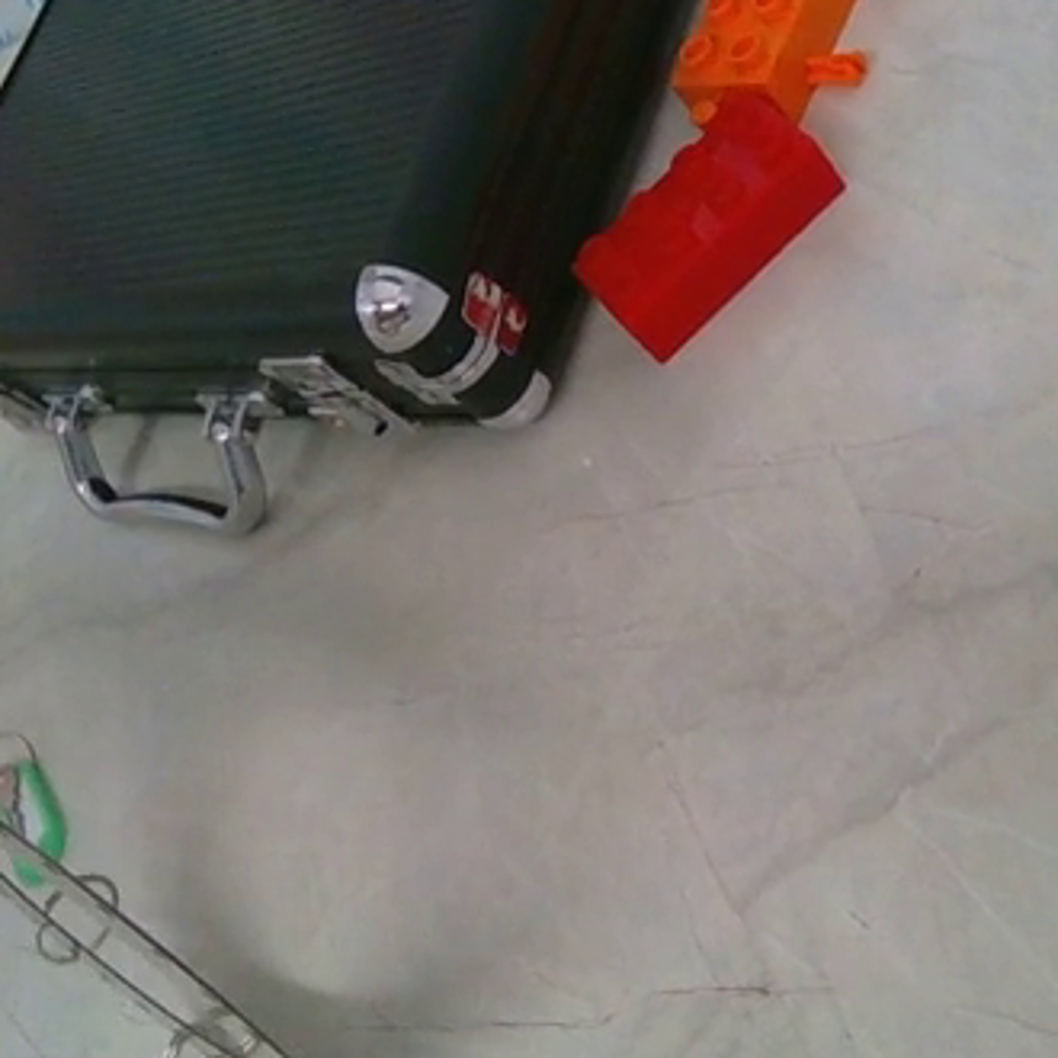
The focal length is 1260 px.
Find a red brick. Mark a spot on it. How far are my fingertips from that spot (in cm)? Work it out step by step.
Where the fingertips would meet: pixel (607, 1021), depth ≈ 9.3 cm
Red brick: pixel (703, 222), depth ≈ 31.0 cm
Forward = object depth − fingertip depth = 31.0 − 9.3 = 21.7 cm
Right of the fingertips ≈ 2.7 cm
Down from the fingertips ≈ -11.5 cm
Straight-line distance = √(forward² + right² + down²) = √(21.7² + 2.7² + (-11.5)²) = 24.7 cm
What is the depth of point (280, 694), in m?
0.357
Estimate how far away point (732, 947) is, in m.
0.249
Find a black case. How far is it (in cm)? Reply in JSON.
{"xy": [315, 94], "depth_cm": 34.9}
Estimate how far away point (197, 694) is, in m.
0.379
